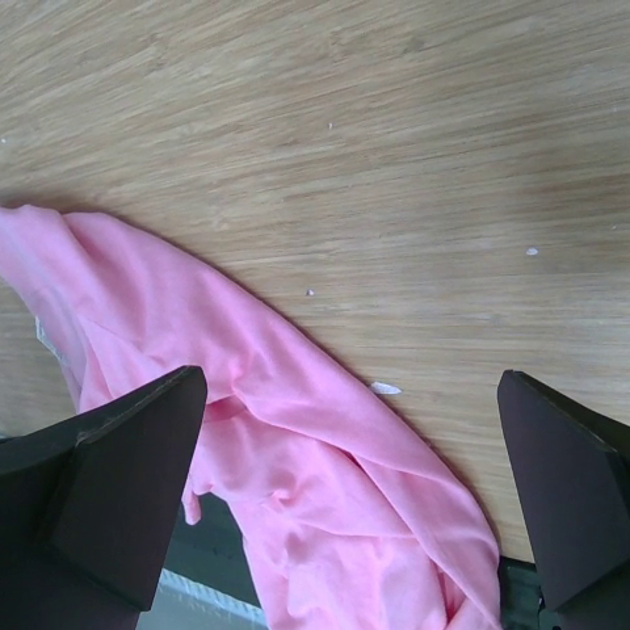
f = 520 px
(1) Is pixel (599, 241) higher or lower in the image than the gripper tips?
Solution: In the image, pixel (599, 241) appears higher than the gripper tips.
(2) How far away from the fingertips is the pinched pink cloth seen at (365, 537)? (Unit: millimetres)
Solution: About 179 millimetres straight-line.
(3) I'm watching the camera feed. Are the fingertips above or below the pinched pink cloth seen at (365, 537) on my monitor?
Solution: In the photo, the fingertips are above the pinched pink cloth seen at (365, 537).
